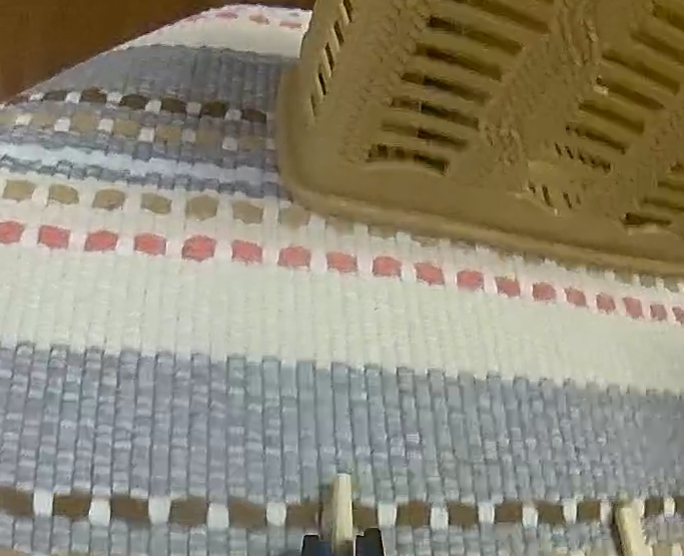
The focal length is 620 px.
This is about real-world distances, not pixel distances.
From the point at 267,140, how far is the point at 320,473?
0.106 meters

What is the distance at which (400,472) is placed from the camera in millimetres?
141

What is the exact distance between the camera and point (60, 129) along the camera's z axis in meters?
0.171

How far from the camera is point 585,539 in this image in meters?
0.144

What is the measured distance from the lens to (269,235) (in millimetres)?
170

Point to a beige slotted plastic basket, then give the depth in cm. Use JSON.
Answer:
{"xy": [597, 19], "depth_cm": 12.4}

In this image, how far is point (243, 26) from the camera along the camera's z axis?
23.0 centimetres

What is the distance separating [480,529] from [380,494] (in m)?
0.027

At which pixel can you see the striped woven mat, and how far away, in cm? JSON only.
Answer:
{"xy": [44, 361], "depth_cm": 13.2}

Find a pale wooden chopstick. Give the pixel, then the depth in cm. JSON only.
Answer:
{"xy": [343, 510], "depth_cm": 12.7}

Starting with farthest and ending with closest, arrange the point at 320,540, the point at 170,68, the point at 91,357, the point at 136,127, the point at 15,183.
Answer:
the point at 170,68, the point at 136,127, the point at 15,183, the point at 91,357, the point at 320,540

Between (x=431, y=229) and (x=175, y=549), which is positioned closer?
(x=175, y=549)

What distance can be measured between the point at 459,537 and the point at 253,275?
0.084 metres

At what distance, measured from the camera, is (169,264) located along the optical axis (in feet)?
0.511

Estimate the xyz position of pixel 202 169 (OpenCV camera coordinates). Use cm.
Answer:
(-4.0, -3.3, 17.7)

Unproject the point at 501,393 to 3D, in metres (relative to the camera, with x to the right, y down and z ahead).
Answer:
(0.043, 0.030, 0.162)

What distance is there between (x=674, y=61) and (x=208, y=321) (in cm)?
13.3

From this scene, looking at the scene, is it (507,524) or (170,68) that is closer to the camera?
(507,524)

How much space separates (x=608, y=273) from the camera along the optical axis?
20.3 centimetres

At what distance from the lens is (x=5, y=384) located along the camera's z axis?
4.96 inches
